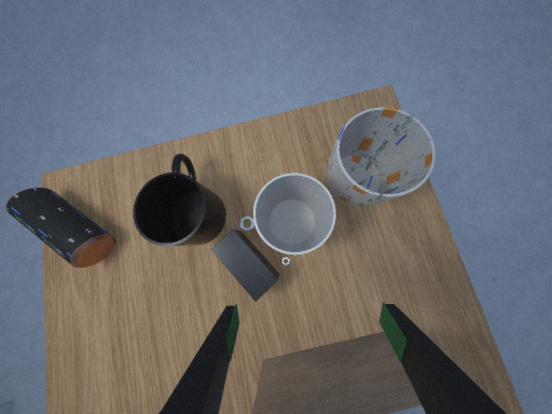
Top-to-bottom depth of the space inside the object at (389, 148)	0.093 m
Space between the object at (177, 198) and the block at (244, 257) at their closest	0.019 m
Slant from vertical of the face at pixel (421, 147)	1°
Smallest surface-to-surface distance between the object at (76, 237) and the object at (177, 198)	0.076 m
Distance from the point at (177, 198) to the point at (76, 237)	0.127 m
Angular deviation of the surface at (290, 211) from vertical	90°
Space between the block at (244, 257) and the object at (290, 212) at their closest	0.024 m
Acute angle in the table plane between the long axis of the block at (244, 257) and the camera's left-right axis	47°
